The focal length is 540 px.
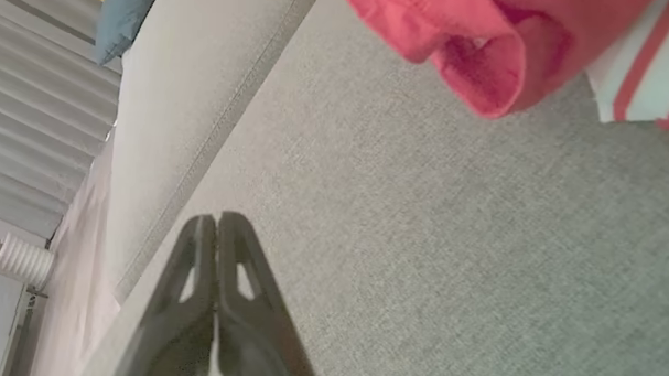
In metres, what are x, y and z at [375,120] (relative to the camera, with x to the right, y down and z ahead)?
(0.018, -0.032, 0.269)

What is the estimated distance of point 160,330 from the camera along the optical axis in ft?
0.237

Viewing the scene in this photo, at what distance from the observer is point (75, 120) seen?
3658 millimetres

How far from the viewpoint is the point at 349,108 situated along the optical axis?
0.292 m

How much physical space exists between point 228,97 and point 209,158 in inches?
3.06

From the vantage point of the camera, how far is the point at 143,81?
104.4 cm

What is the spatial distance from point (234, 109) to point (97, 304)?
171.7 centimetres

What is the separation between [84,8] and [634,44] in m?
3.808

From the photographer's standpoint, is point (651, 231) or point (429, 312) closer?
point (651, 231)

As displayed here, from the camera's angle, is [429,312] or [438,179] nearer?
[429,312]

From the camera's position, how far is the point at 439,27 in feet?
0.524

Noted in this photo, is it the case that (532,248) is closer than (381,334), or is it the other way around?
(532,248)

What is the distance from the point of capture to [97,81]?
3.567 m

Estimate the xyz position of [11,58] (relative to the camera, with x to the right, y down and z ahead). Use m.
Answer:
(-2.170, -0.887, 3.322)

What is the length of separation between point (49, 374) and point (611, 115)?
8.488 ft

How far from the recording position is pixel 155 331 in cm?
7.2

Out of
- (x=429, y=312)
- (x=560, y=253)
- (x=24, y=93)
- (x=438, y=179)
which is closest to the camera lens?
(x=560, y=253)

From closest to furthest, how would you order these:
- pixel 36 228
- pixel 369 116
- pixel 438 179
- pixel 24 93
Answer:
1. pixel 438 179
2. pixel 369 116
3. pixel 24 93
4. pixel 36 228

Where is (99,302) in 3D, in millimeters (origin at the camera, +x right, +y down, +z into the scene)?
(-921, 459, 2017)

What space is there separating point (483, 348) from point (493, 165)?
0.206ft

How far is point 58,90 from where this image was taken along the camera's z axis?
3.521 meters

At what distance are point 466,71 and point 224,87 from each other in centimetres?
49.3

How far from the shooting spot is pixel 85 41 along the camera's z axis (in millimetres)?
3427
